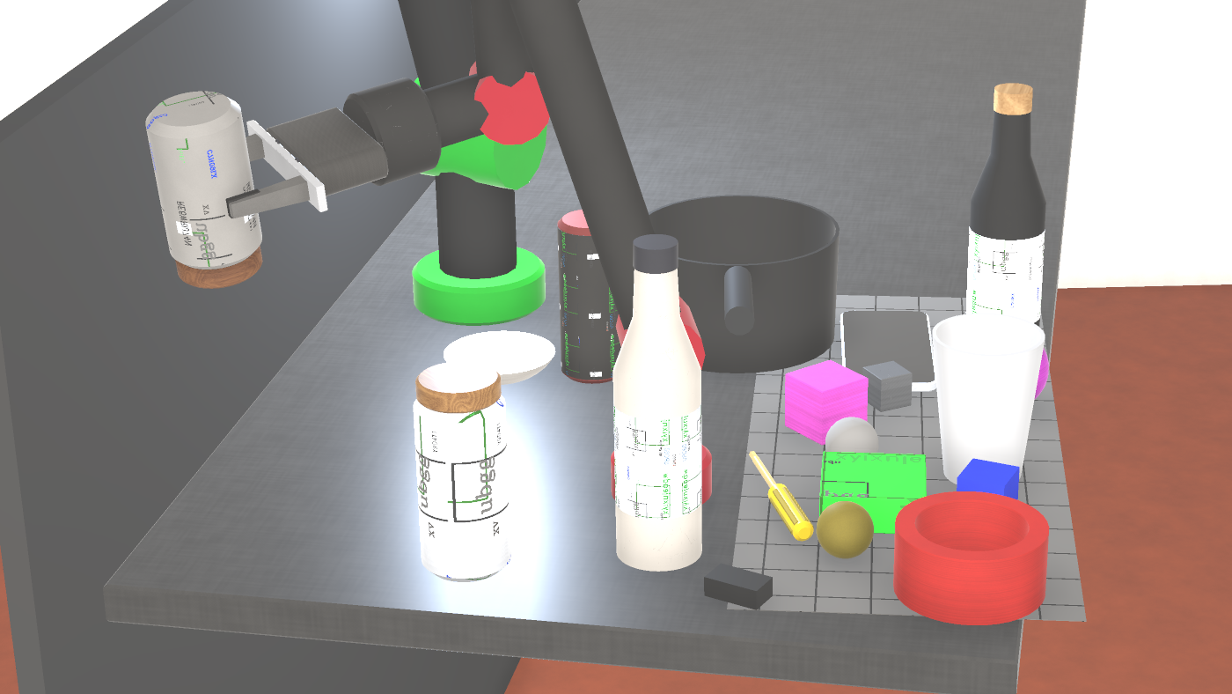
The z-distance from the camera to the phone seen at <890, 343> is 2.1 metres.
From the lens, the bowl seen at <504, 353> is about 2.1 metres away.
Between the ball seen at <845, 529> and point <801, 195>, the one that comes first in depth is the ball seen at <845, 529>.
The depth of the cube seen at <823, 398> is 1.9 metres.
